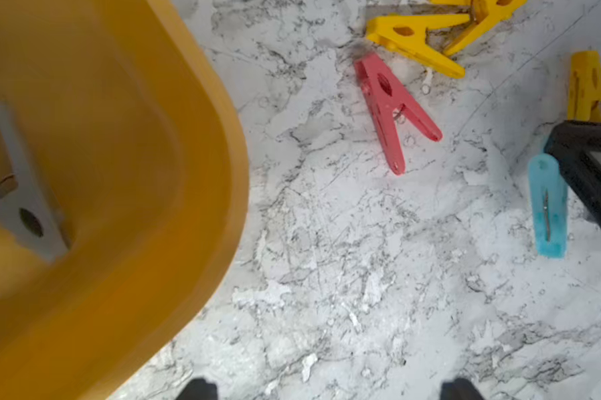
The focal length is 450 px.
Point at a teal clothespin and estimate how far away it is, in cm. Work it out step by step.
Position in the image: (550, 189)
Edges: (545, 154), (555, 257)
Span in the image = sqrt((555 - 545)**2 + (257 - 154)**2) = 103 px
Real span ~ 5.3 cm
Distance from the camera = focal length * real span / span in the image = 450 * 5.3 / 103 = 23.2 cm
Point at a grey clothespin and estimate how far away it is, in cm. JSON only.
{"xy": [19, 209], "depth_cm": 15.5}
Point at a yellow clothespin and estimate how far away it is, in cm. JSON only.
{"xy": [398, 33], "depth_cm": 21.5}
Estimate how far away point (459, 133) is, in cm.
23.3
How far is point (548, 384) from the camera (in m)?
0.26
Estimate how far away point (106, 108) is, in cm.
17.1
